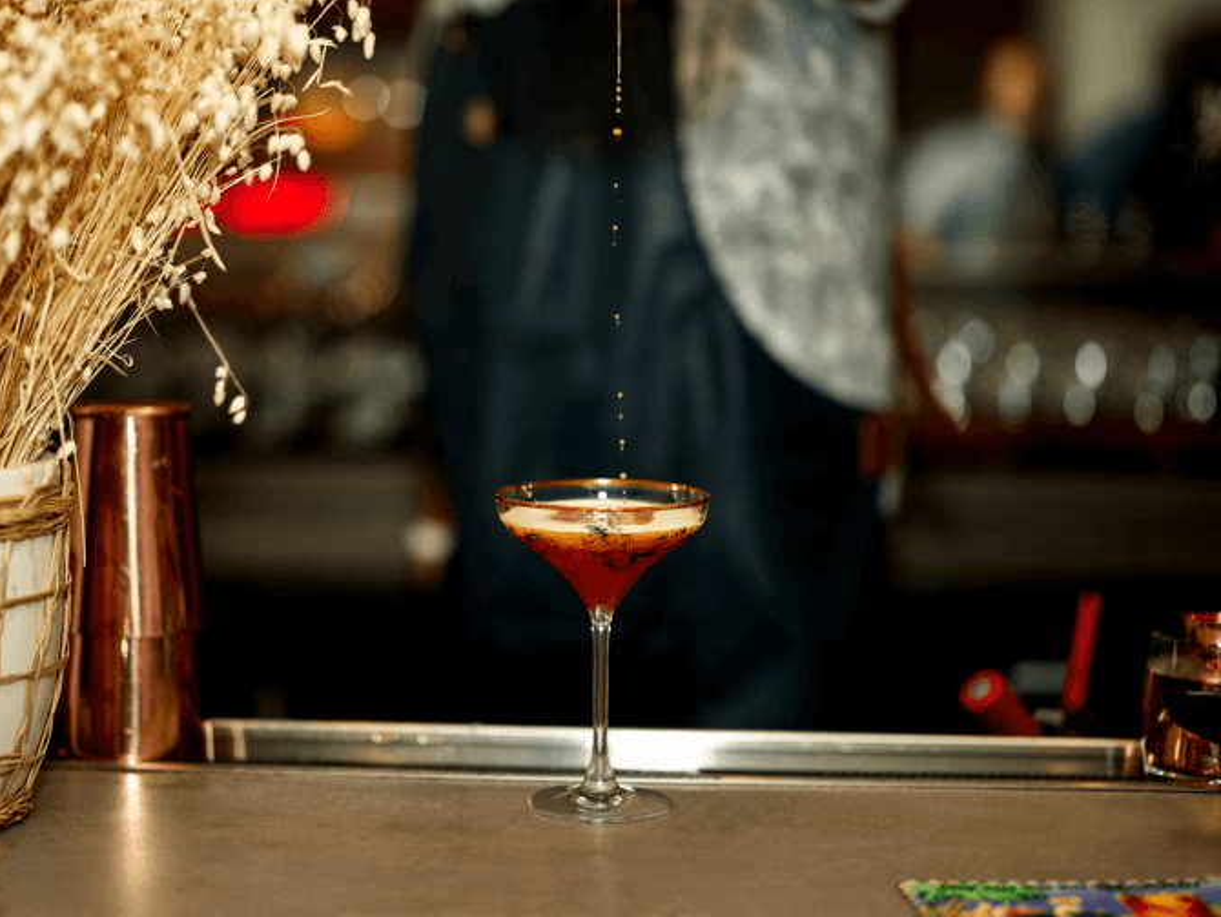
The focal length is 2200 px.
[request] What depth does the camera see the dark apron at (573,369) at?
[reply] 1.67 metres
[request] Please identify which of the surface at (667,341) and the glass foot is nearest the camera.
[reply] the glass foot
[request] hey which is further back, the surface at (212,64) or the surface at (802,531)
[reply] the surface at (802,531)
[request] Check whether the distance from the camera to the coupe cocktail glass exceeds 0.6 metres. (yes/no)
[reply] yes
[request] Estimate, in the real 3D scene, the distance from the glass foot at (598,804) to the coupe cocktail glass at (600,578).
[reply] 0.11 metres
[request] distance the surface at (212,64) and the dark apron at (573,369)
[reply] 0.69 metres
[request] Quick one: depth of the surface at (474,566)?
[reply] 1.66 metres
